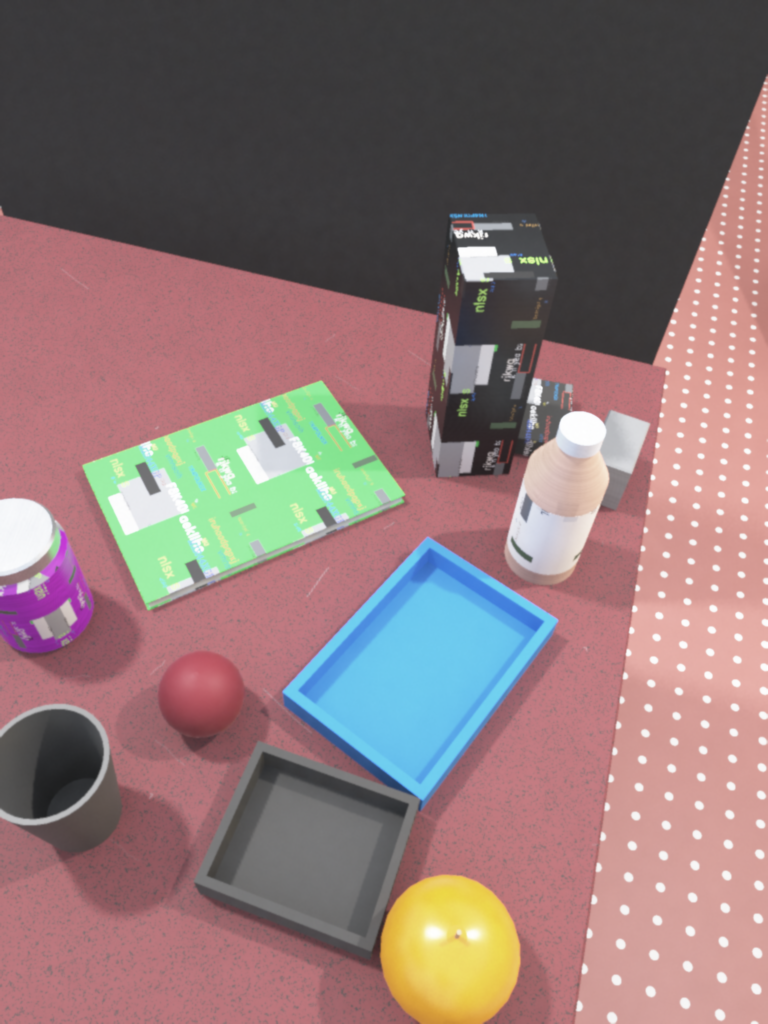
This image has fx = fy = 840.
the book at (238, 491) ↔ the block at (620, 453) distance (millimeters):
311
the block at (620, 453) camera depth (millimeters):
679
distance from camera to the tray at (420, 669) (millimeters):
606
